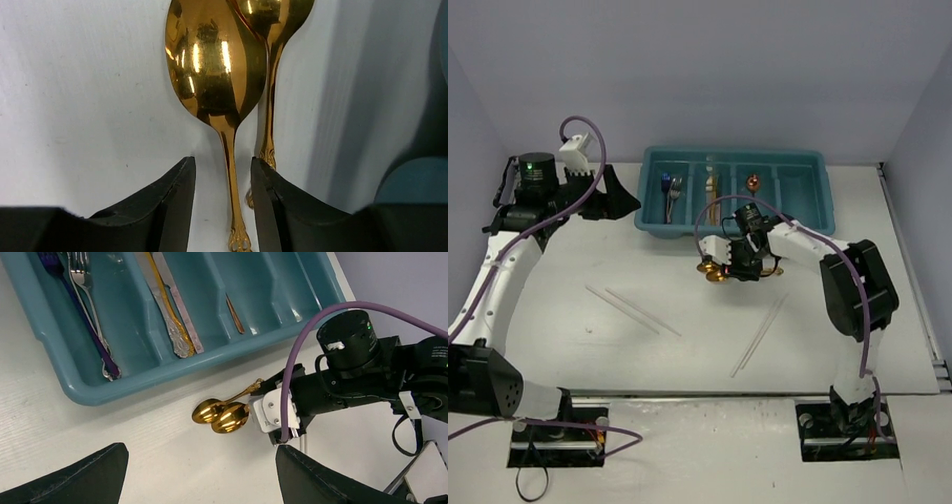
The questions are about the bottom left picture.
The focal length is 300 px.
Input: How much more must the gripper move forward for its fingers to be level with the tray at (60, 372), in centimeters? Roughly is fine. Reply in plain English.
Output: The approach depth from the fingertips to the tray at (60, 372) is about 14 cm.
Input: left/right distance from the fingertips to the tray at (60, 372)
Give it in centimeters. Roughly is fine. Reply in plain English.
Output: The lateral move that lines the hand up with the tray at (60, 372) is 15 cm to the left.
